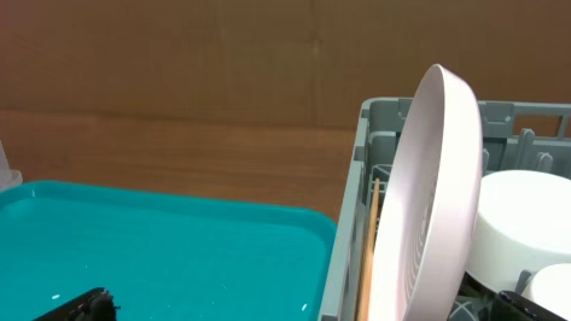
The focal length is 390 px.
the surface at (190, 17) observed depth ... 60.5 cm
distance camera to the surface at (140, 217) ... 43.5 cm
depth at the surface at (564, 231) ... 23.9 cm
